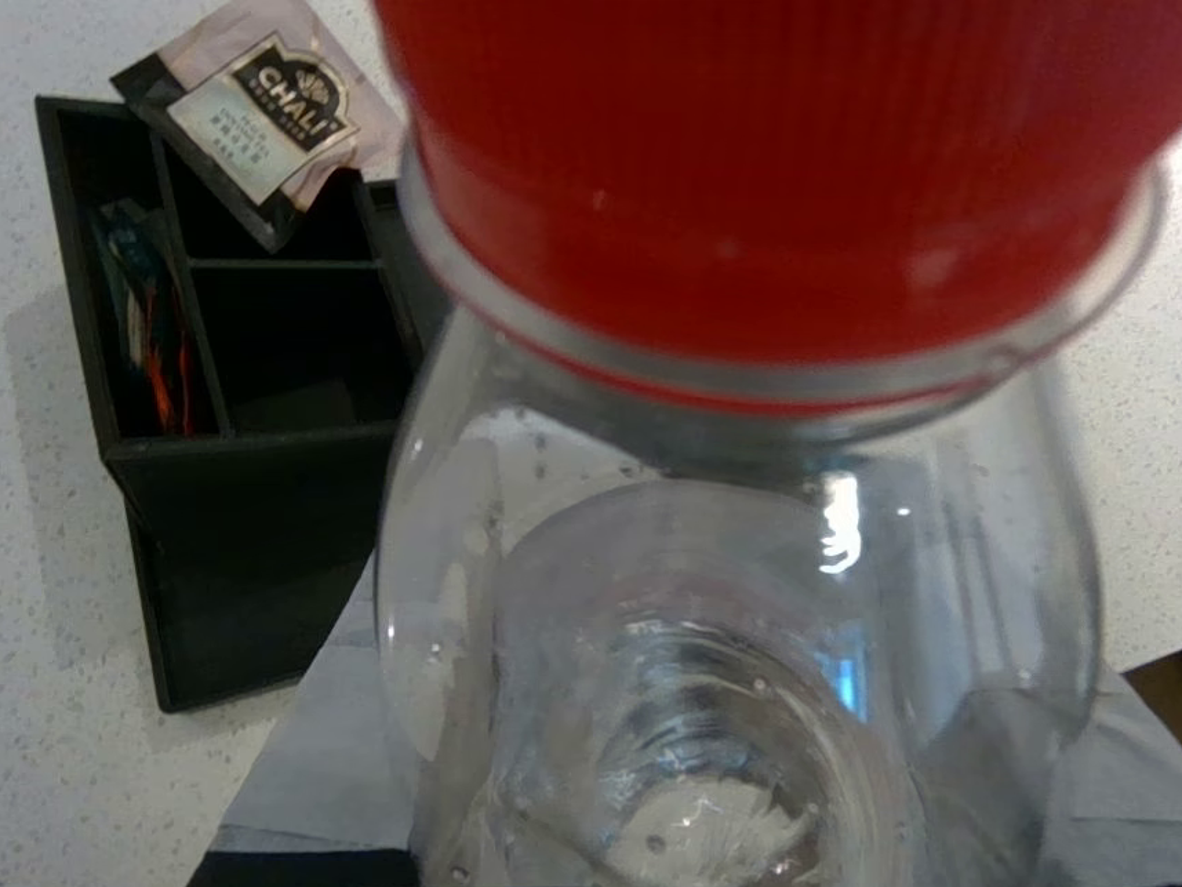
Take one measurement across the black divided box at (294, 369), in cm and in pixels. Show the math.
Physical size ≈ 12.6 cm
Edge pixels: (90, 407), (424, 346)
Apparent size = sqrt((424 - 90)^2 + (407 - 346)^2) = 340 px
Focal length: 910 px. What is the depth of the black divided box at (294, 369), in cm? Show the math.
Depth = focal length * physical size / apparent size = 910 * 12.6 / 340 = 33.7 cm
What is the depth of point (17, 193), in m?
0.449
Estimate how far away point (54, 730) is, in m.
0.343
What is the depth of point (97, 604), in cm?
36.6
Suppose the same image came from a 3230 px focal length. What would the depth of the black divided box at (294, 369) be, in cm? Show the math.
Depth = focal length * physical size / apparent size = 3230 * 12.6 / 340 = 119.7 cm
